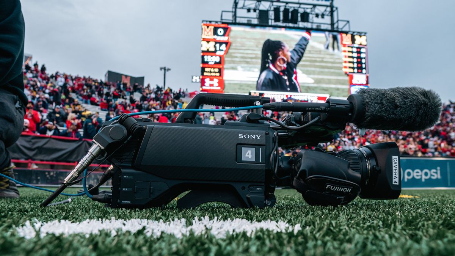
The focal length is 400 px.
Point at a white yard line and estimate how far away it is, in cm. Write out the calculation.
Pixel: (154, 227)
Edge pixels: (16, 229), (300, 227)
Size in pixels = sqrt((300 - 16)^2 + (229 - 227)^2) = 284 px
Real size: about 43.5 cm
Depth = focal length * real size / size in pixels = 400 * 43.5 / 284 = 61.3 cm
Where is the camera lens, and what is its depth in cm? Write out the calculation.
Pixel: (376, 170)
Edge pixels: (361, 147), (396, 198)
Size in pixels = sqrt((396 - 361)^2 + (198 - 147)^2) = 62 px
Real size: about 12.8 cm
Depth = focal length * real size / size in pixels = 400 * 12.8 / 62 = 82.6 cm
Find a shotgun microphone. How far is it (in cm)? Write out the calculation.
Pixel: (396, 108)
Edge pixels: (353, 108), (441, 109)
Size in pixels = sqrt((441 - 353)^2 + (109 - 108)^2) = 88 px
Real size: about 17.8 cm
Depth = focal length * real size / size in pixels = 400 * 17.8 / 88 = 80.9 cm
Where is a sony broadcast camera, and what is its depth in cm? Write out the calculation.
Pixel: (241, 156)
Edge pixels: (80, 161), (396, 153)
Size in pixels = sqrt((396 - 80)^2 + (161 - 153)^2) = 316 px
Real size: about 63.0 cm
Depth = focal length * real size / size in pixels = 400 * 63.0 / 316 = 79.7 cm
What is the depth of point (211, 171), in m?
0.78
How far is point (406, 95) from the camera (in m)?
0.81
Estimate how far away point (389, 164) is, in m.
0.83
